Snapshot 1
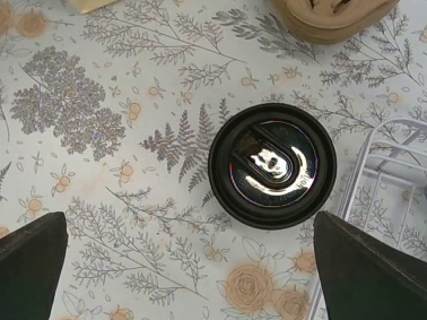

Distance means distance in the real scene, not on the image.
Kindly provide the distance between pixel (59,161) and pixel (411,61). around 34.3 cm
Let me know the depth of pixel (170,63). around 42.9 cm
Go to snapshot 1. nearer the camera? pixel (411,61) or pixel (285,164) pixel (285,164)
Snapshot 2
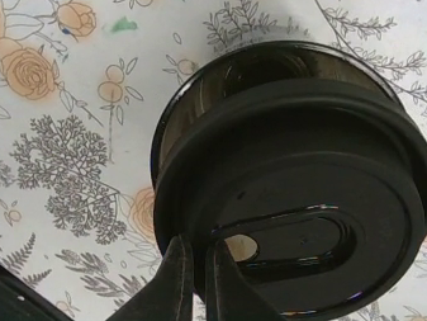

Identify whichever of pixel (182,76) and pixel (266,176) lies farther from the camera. pixel (182,76)
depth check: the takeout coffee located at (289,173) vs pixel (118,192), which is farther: pixel (118,192)
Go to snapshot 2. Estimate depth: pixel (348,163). around 12.6 cm
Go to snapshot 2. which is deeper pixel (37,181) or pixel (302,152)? pixel (37,181)
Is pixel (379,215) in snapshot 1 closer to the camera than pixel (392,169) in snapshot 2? nope
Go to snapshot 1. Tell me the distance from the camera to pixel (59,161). around 42.0 cm
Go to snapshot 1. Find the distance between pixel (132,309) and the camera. around 39.5 cm
